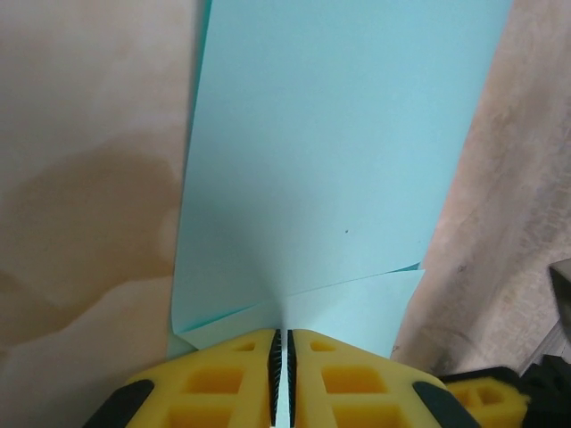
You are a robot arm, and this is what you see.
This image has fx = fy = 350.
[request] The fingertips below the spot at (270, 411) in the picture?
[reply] No
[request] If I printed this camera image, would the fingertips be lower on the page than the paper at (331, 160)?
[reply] Yes
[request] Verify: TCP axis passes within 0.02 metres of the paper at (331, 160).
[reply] No
